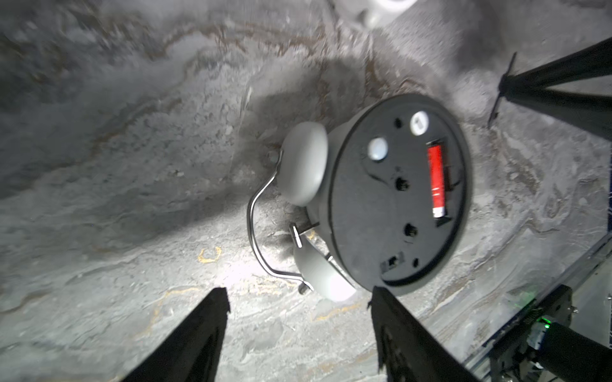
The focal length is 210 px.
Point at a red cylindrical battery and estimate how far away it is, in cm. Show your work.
Position in the image: (437, 180)
Edge pixels: (434, 144), (440, 217)
Size in pixels = √((440 - 434)² + (217 - 144)²) = 73 px
Physical size ≈ 4.7 cm
Depth = focal length · physical size / size in pixels = 210 · 4.7 / 73 = 13.5 cm
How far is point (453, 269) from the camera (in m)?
0.242
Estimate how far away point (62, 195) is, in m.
0.113
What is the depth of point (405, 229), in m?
0.134
